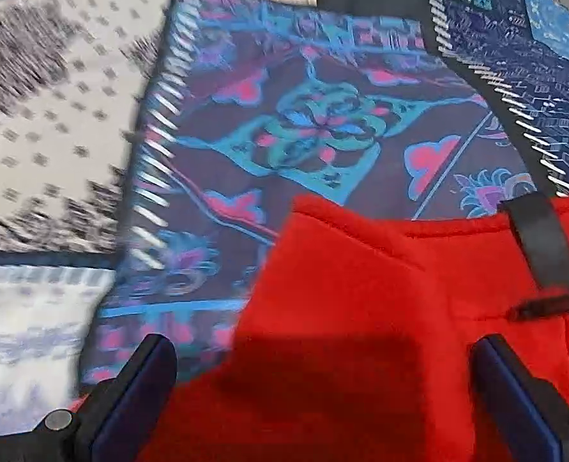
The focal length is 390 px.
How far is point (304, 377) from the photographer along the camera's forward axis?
11.1 centimetres

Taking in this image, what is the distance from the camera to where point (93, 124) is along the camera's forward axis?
0.199 metres

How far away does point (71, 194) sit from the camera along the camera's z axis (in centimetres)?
18.0

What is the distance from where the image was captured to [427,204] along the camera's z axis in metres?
0.162

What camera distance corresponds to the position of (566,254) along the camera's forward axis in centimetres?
12.2

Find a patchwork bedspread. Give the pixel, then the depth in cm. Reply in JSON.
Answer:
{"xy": [311, 120], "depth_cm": 21.9}

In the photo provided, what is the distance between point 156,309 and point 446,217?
126 mm

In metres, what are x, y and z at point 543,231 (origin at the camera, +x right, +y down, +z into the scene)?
(0.101, 0.000, 0.131)

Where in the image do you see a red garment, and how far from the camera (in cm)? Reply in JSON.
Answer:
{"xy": [387, 395], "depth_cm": 10.2}

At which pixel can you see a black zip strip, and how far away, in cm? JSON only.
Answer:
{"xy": [553, 255], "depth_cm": 12.4}

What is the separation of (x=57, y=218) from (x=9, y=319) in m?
0.056

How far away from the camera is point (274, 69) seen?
24.8 cm

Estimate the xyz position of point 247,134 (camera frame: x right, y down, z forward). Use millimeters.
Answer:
(-22, -56, 222)

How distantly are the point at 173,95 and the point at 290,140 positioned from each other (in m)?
0.078

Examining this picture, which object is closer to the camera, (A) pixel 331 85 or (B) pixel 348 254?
(B) pixel 348 254

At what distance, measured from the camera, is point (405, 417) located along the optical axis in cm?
9.9

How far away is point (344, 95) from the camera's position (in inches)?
9.08

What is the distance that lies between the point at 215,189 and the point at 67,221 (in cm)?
7.9

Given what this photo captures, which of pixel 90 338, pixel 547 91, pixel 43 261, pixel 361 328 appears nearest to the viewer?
pixel 361 328

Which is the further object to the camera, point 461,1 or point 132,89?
point 461,1
